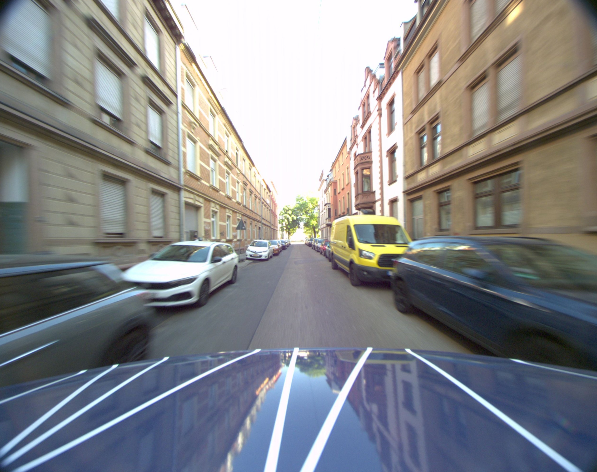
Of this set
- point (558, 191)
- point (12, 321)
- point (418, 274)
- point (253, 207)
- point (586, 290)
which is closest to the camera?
point (12, 321)

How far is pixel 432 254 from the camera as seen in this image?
3.77 m

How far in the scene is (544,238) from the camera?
5.64 meters

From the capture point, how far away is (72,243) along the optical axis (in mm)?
5412

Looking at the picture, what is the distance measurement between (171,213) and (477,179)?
12.2m

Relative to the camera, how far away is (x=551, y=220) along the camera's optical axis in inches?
215

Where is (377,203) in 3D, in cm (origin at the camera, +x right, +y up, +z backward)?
(615, 250, -1708)

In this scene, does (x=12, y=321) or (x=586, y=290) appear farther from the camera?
(x=586, y=290)

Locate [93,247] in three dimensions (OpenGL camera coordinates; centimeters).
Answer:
(-566, -33, -592)

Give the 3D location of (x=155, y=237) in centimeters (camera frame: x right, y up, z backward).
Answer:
(-590, -6, -889)

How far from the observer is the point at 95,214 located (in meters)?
6.03

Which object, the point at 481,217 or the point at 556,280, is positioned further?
the point at 481,217

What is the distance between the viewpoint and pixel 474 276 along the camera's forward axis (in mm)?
2756

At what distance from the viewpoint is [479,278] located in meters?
2.71

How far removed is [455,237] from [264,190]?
31.9 metres

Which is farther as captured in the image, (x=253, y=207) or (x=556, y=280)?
(x=253, y=207)

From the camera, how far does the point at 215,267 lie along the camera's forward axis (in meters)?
5.76

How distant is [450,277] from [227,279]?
6034 millimetres

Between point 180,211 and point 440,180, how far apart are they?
11.8 meters

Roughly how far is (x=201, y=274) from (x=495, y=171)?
9354 mm

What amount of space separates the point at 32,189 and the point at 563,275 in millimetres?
9031

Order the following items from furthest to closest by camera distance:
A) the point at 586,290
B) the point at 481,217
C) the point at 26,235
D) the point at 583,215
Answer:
the point at 481,217 → the point at 583,215 → the point at 26,235 → the point at 586,290

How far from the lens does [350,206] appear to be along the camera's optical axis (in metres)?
26.4
